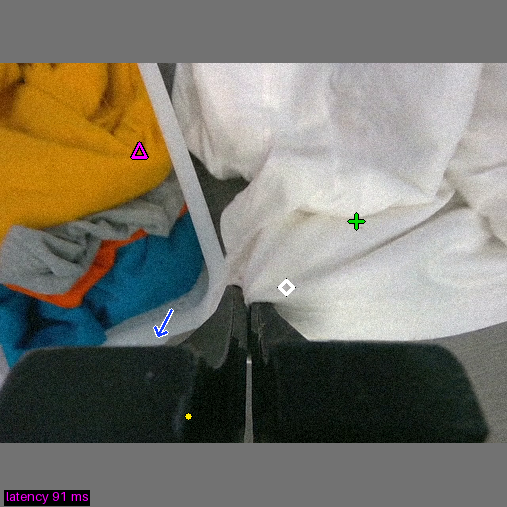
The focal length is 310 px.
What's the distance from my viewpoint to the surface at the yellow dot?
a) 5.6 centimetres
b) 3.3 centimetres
b) 3.3 centimetres

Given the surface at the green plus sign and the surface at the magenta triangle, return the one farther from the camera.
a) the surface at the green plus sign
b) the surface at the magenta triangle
b) the surface at the magenta triangle

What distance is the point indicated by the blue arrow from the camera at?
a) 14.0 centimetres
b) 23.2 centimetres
b) 23.2 centimetres

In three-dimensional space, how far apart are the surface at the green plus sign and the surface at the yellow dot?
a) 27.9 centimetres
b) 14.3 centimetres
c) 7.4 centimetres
b) 14.3 centimetres

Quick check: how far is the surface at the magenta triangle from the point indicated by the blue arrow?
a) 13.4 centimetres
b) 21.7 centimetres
a) 13.4 centimetres

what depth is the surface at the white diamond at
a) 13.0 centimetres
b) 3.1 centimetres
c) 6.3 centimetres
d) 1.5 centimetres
a) 13.0 centimetres

